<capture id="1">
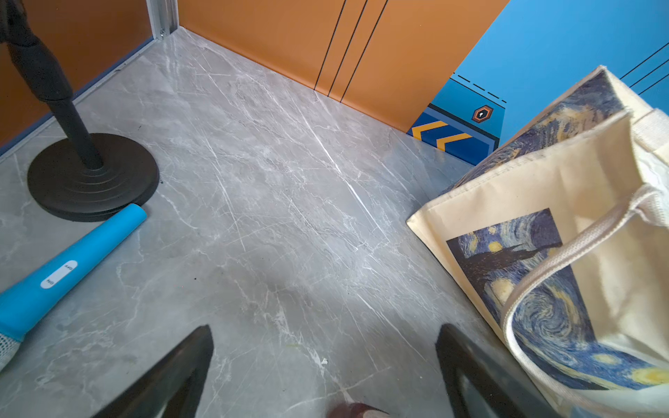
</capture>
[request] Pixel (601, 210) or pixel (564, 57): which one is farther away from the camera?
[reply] pixel (564, 57)
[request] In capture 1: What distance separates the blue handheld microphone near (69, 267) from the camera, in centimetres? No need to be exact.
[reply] 21 centimeters
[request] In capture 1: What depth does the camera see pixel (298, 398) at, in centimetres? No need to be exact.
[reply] 25 centimeters
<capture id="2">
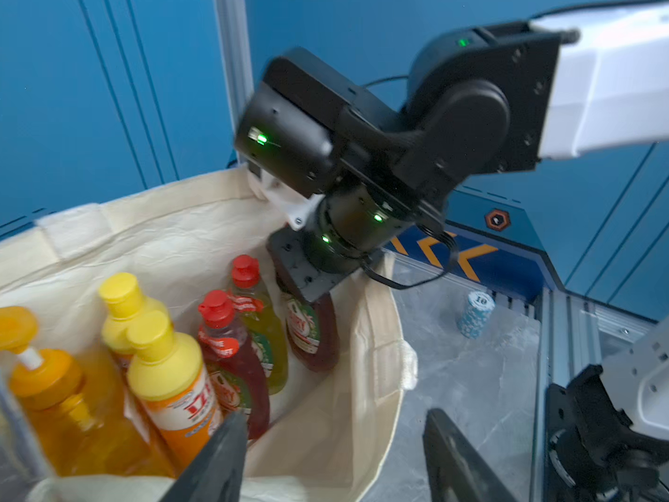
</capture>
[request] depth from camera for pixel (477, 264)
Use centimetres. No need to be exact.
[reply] 69 centimeters
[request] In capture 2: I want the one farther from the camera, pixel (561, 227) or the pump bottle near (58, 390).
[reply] pixel (561, 227)
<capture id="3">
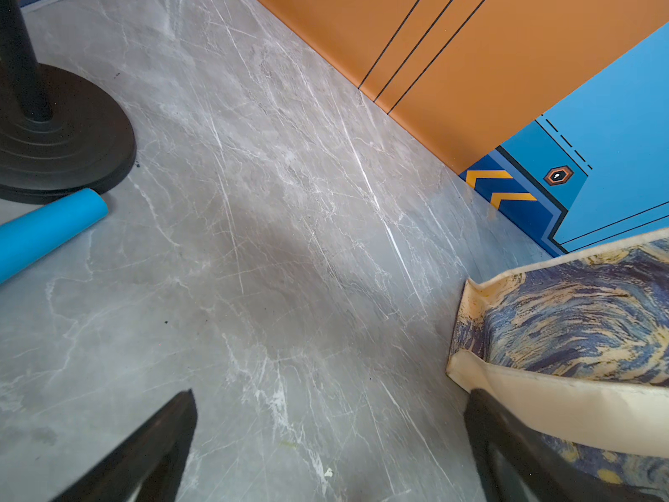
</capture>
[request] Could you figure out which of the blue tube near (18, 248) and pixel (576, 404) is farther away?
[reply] pixel (576, 404)
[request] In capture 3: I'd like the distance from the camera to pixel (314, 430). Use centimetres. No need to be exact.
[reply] 24 centimeters
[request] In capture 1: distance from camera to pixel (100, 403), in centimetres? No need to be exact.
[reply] 19 centimeters
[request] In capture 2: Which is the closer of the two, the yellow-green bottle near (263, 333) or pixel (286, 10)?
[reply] the yellow-green bottle near (263, 333)
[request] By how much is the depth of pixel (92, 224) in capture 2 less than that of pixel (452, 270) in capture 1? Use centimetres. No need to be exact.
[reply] 14 centimeters
